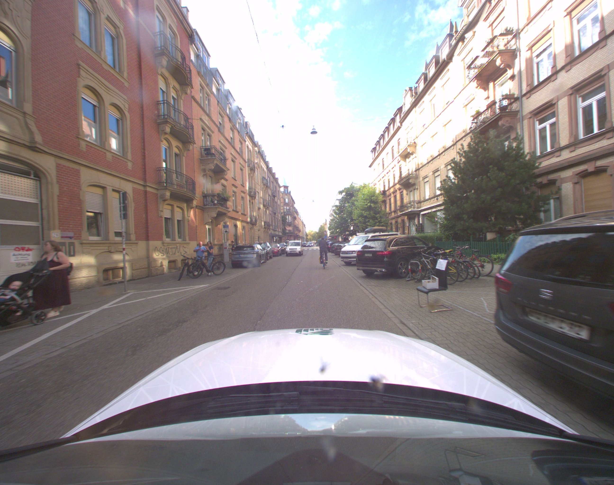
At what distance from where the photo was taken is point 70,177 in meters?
7.73

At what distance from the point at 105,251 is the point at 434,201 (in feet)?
80.7

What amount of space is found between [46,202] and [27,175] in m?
1.11

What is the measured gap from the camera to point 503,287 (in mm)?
2562

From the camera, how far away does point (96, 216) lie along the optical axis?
9.19 metres

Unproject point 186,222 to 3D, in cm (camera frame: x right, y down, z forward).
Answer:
(-785, -113, 1444)

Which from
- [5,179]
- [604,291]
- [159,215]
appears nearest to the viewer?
[604,291]

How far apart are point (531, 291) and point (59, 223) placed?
11415mm

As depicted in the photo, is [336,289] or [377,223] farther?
[377,223]

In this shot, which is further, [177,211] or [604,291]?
[177,211]

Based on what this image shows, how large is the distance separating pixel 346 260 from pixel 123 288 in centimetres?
1083

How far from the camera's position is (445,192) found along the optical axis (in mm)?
12643

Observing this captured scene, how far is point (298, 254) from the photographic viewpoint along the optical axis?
87.2ft

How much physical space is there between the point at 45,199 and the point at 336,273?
1063 centimetres

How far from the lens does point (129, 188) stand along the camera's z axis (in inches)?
403

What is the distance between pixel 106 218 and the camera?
9.07m

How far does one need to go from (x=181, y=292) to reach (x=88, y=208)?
5057 mm

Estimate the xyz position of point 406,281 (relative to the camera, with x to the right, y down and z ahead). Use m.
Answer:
(3.32, 1.38, 7.98)

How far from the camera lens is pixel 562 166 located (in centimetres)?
1074

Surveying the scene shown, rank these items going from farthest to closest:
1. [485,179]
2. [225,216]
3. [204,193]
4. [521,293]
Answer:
[225,216], [204,193], [485,179], [521,293]

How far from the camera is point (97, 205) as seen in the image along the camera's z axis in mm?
8853

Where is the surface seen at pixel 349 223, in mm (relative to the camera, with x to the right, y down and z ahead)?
(7110, -3179, 42512)

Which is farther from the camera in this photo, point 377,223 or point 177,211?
point 377,223
